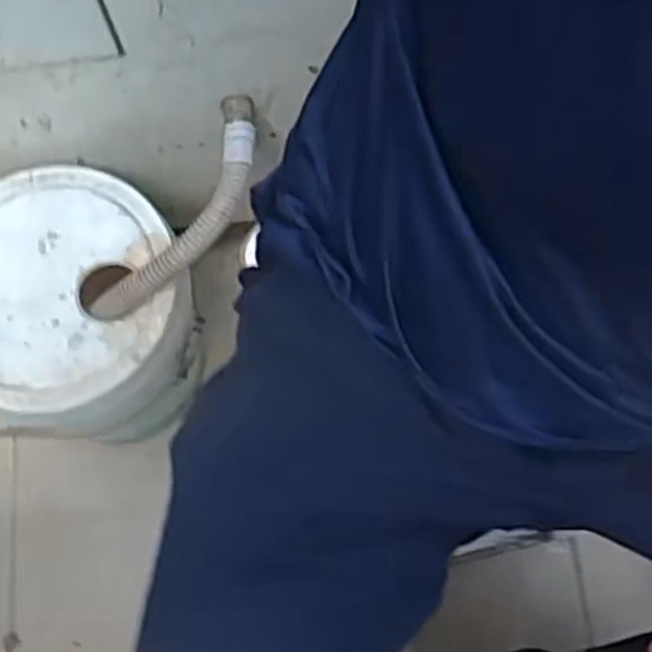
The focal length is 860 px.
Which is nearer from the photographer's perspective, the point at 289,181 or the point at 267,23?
the point at 289,181

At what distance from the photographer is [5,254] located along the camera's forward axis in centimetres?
98.9

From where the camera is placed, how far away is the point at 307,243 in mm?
515

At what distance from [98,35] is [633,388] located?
2.083 feet

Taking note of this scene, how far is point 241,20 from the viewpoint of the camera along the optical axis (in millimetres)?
829

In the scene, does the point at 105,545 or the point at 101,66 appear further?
the point at 105,545

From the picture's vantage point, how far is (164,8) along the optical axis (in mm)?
803

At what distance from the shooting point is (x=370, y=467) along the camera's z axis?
20.61 inches

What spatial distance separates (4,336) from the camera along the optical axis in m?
0.960

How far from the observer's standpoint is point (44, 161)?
1.018 meters

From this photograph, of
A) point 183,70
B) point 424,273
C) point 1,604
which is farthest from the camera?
point 1,604

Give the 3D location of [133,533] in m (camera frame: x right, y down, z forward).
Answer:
(-0.283, 0.305, 1.252)

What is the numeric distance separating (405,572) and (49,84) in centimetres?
63.5

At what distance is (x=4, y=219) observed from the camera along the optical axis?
1.003 meters

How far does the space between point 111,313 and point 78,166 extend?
0.194 m

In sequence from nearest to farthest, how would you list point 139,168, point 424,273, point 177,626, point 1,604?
point 424,273 < point 177,626 < point 139,168 < point 1,604

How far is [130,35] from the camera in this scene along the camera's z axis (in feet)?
2.742

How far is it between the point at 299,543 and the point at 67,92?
1.971ft

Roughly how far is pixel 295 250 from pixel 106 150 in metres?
0.577

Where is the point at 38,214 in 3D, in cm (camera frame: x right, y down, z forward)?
(-34.3, -13.3, 100.6)

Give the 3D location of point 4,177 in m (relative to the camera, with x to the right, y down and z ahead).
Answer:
(-0.387, -0.178, 1.016)

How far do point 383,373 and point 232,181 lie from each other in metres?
0.470

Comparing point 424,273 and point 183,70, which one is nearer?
point 424,273
